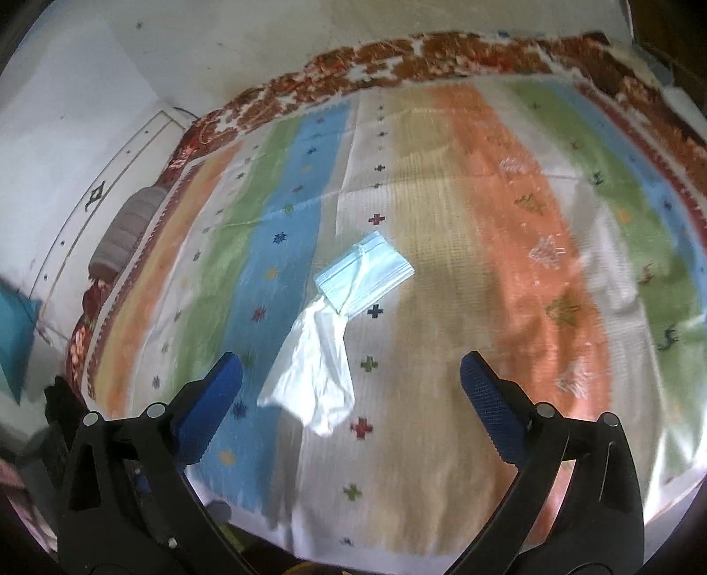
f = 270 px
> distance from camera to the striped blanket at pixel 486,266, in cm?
about 25.0 cm
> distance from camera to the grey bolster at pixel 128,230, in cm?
about 66.3 cm
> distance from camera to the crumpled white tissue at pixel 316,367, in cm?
about 22.7 cm
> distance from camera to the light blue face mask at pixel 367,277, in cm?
about 28.2 cm
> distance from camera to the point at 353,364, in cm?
about 24.6 cm
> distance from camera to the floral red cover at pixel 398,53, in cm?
about 64.6 cm
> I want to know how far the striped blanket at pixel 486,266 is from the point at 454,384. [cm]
about 12.2 cm
